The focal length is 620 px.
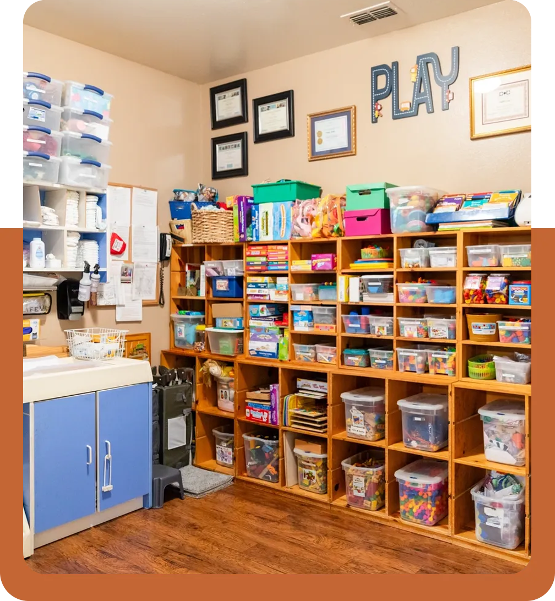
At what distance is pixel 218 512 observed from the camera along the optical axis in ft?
12.2

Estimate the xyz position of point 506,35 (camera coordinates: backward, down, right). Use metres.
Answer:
(-3.57, -1.52, 1.31)

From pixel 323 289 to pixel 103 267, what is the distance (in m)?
1.43

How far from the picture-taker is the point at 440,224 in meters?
3.52

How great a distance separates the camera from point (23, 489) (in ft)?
10.2

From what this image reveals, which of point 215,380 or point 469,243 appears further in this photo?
point 215,380

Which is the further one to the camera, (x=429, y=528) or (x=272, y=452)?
(x=272, y=452)

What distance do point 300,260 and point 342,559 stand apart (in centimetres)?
188

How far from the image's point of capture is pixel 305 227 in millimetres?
4035

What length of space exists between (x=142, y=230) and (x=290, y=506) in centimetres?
221

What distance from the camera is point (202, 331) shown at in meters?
4.59

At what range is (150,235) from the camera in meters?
4.65

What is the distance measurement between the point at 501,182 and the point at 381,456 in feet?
6.02

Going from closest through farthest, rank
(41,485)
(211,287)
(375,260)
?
(41,485), (375,260), (211,287)

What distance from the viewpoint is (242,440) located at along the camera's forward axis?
14.3ft

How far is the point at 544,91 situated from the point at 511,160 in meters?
0.61

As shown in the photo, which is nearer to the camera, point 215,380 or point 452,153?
point 452,153

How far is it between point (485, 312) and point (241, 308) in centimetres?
166

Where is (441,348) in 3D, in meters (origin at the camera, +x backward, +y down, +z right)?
(-3.66, 0.28, 0.96)

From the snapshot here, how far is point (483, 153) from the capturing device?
3.69 metres

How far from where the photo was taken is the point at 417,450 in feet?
11.4

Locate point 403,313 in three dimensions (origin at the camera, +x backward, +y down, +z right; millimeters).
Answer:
(-3705, 80, 746)

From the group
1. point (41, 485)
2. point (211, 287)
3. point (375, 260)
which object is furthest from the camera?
point (211, 287)
